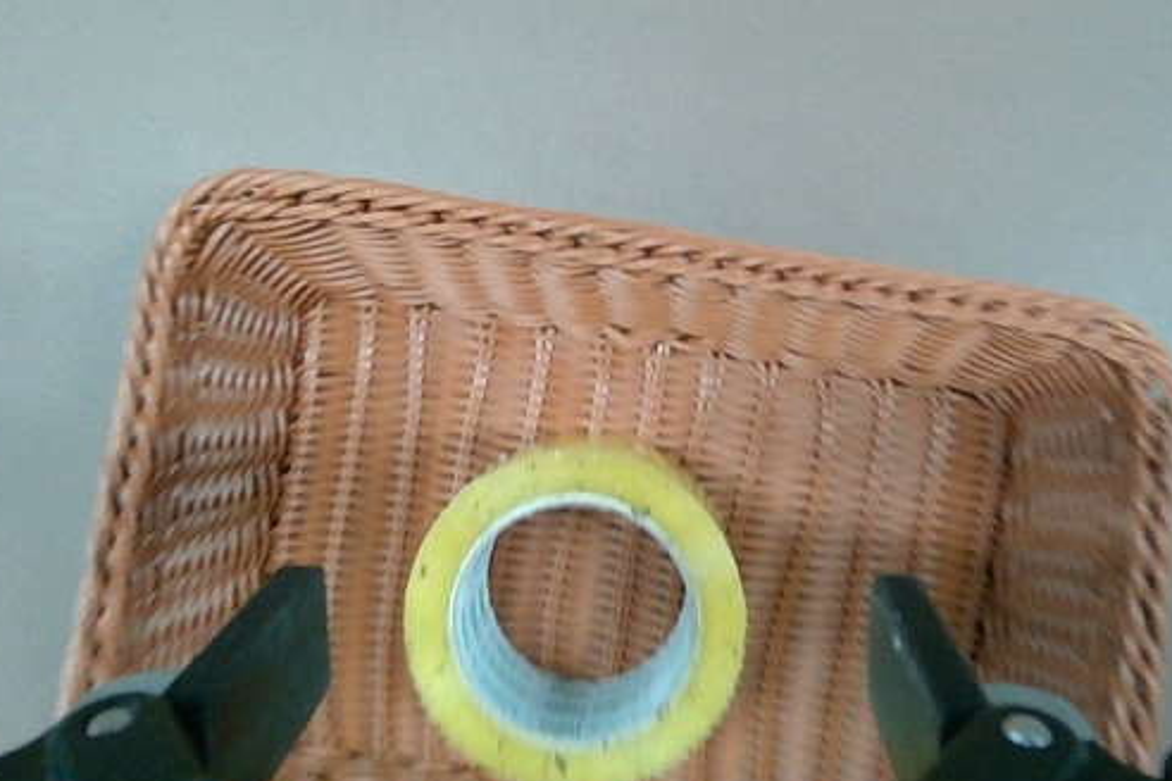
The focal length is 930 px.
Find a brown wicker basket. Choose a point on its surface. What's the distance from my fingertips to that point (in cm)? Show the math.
Where the fingertips would meet: at (599, 623), depth ≈ 16.4 cm
Brown wicker basket: at (351, 346), depth ≈ 35.6 cm
Forward = object depth - fingertip depth = 35.6 - 16.4 = 19.2 cm
Right of the fingertips ≈ -10.8 cm
Down from the fingertips ≈ -3.5 cm
Distance = √(forward² + right² + down²) = √(19.2² + (-10.8)² + (-3.5)²) = 22.3 cm
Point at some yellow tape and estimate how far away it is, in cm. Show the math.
Location: (558, 734)
Opposite edges: (406, 617), (744, 617)
Apparent size = 744 - 406 = 338 px
True size ≈ 11.1 cm
Distance = focal length · true size / apparent size = 930 · 11.1 / 338 = 30.5 cm
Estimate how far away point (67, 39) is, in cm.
37.1
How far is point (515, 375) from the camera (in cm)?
35.5
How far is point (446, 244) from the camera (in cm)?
31.5
